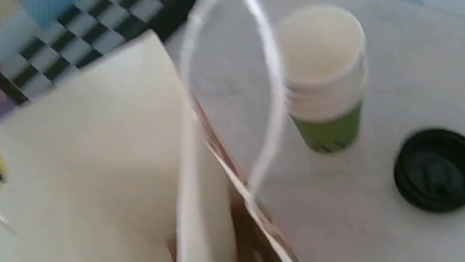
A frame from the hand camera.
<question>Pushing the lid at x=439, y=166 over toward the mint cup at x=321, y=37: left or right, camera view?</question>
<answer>left</answer>
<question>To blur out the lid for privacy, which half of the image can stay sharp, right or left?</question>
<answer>left</answer>
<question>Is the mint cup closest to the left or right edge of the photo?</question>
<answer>right</answer>
